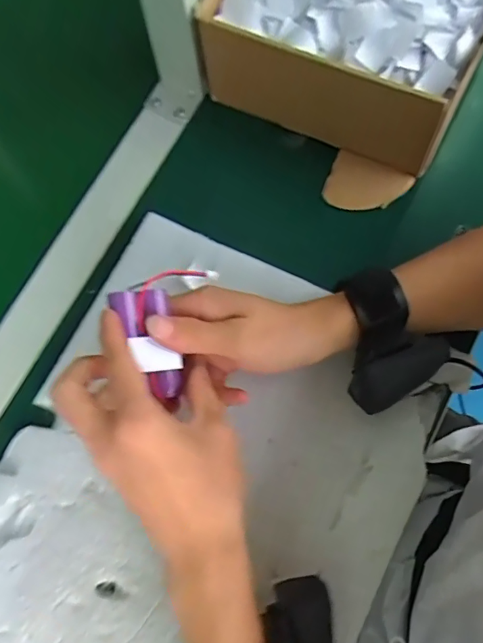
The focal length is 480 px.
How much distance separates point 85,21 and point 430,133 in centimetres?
42.7

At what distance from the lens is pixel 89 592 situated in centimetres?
30.1

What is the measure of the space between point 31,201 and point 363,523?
0.721 m

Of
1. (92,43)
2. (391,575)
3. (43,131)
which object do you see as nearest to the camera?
(391,575)

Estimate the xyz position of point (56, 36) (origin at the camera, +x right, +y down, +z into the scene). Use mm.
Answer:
(-208, -311, 635)

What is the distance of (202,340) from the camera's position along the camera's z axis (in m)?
0.287

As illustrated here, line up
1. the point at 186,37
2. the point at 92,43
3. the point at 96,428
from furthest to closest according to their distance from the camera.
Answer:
the point at 92,43, the point at 186,37, the point at 96,428

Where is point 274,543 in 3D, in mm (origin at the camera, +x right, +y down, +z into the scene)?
(23, 154, 303)

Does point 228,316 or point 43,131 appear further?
point 43,131

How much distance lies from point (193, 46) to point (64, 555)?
0.397 meters

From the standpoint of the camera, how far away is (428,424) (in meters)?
0.335

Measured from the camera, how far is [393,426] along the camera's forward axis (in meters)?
0.333

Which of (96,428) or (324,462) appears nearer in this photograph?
(96,428)

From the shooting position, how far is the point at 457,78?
0.393 metres

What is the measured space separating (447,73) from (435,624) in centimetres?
39.4

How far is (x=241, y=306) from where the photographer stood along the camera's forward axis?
0.296m

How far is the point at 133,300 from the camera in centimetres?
28.8

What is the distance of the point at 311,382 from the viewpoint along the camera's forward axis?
338 mm

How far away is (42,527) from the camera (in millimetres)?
320

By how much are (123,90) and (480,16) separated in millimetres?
416

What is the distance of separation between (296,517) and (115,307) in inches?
7.16

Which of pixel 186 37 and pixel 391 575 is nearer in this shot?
pixel 391 575

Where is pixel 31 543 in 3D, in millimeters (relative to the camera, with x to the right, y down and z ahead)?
(-146, 157, 315)
